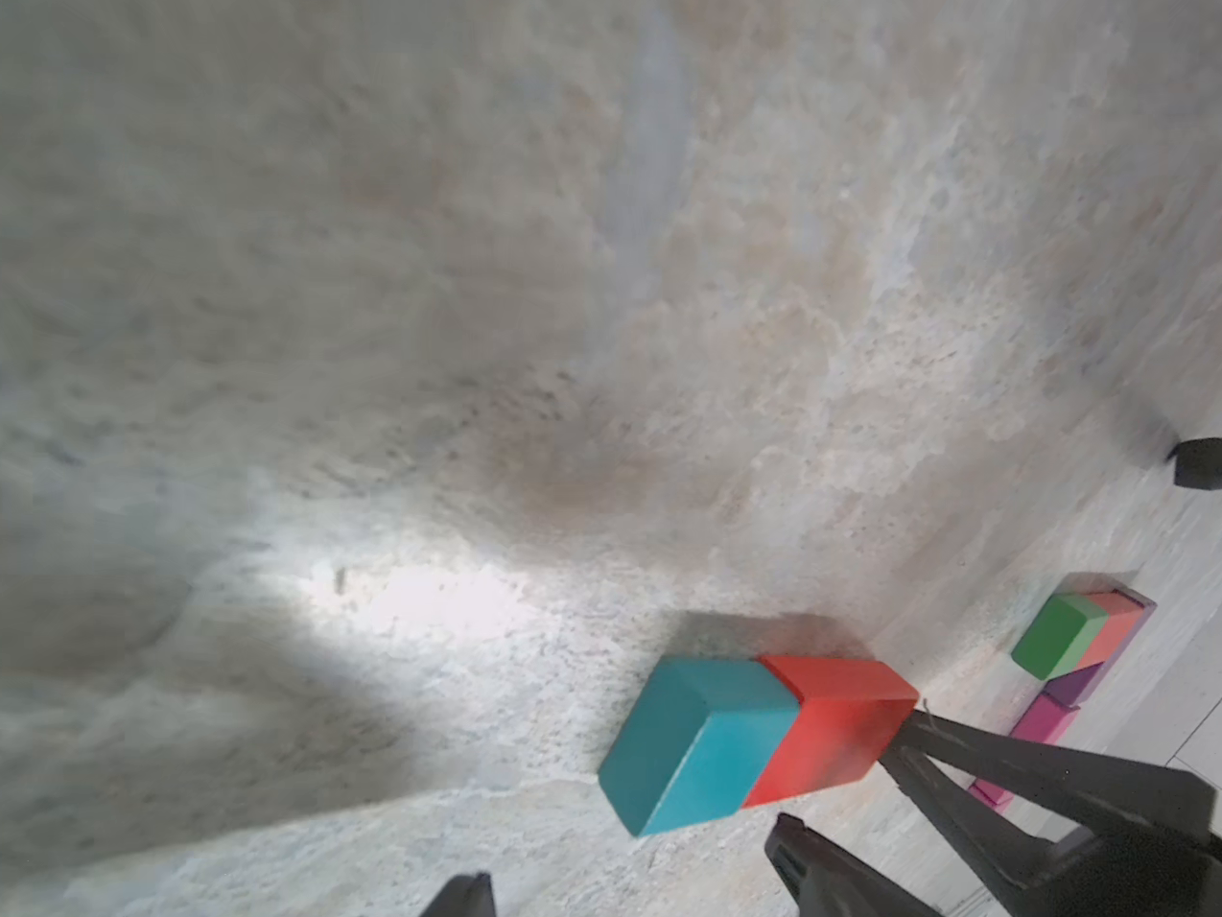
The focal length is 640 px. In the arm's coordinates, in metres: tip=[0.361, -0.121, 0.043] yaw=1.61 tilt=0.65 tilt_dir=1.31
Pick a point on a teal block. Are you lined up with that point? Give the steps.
Teal block: pixel (697, 743)
Where the gripper would land if lowered vertically: (554, 751)
Gap right in the picture ≈ 0.020 m
Gap up in the picture ≈ 0.001 m
Picture right, in the arm's axes = (cos(yaw), sin(yaw)) = (cos(1.61), sin(1.61)) = (-0.039, 0.999)
Picture up, in the arm's axes = (-sin(yaw), cos(yaw)) = (-0.999, -0.039)
Move = gap right × picture right + gap up × picture up = 0.020 × (-0.039, 0.999) + 0.001 × (-0.999, -0.039) = (-0.002, 0.020) m
Goal = tip + move = (0.361, -0.121) + (-0.002, 0.020) = (0.359, -0.101) m
Distance to move = √((-0.002)² + 0.020²) = 0.02010 m
Lined up (within 0.02 m)? 0.02010 ≥ 0.02, so no
